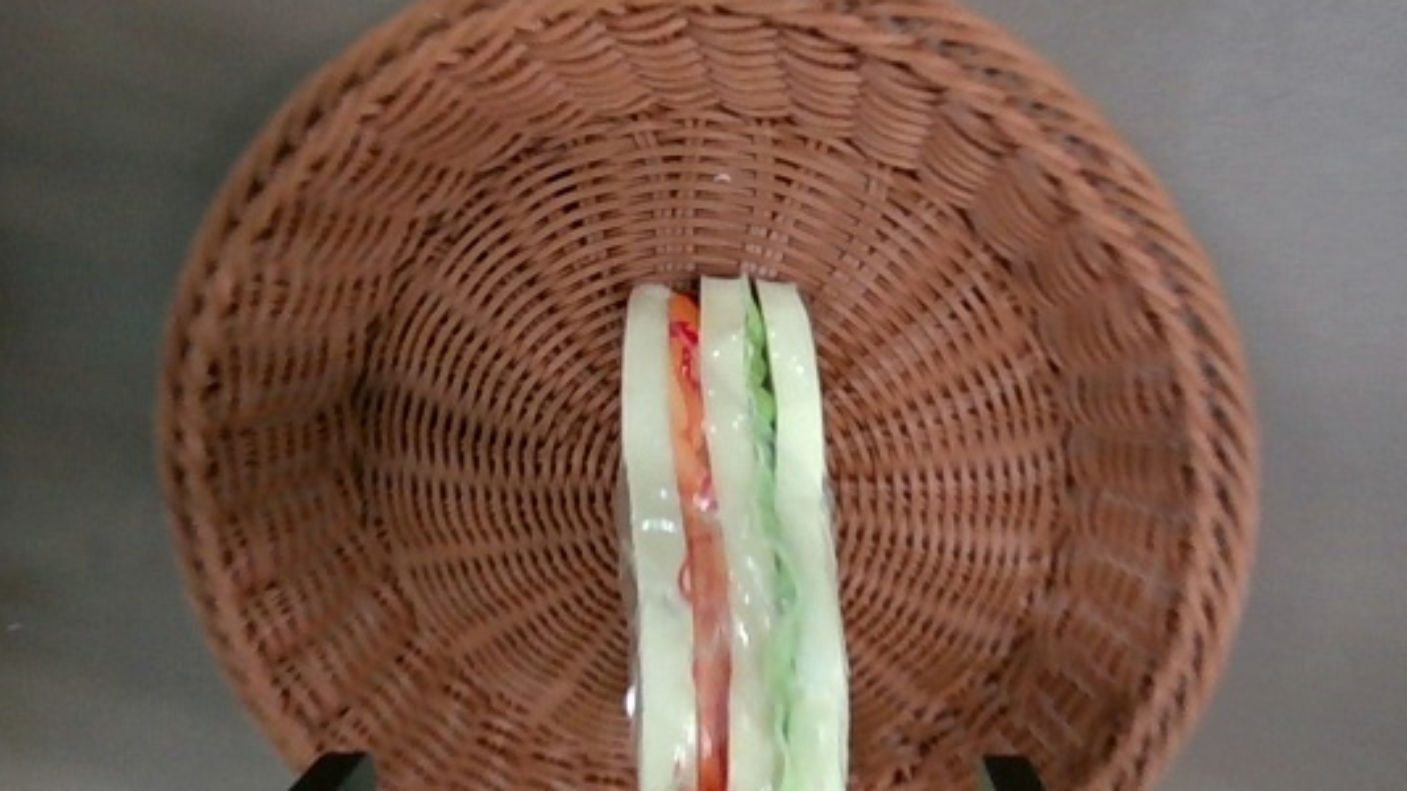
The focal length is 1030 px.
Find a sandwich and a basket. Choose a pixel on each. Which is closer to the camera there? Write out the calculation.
Sandwich: pixel (733, 589), depth: about 23.5 cm
Basket: pixel (414, 457), depth: about 31.6 cm
Depths: 23.5 < 31.6
Closer to the camera: sandwich
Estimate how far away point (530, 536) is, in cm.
31.9
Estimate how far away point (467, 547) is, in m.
0.323
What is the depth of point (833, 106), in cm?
26.1
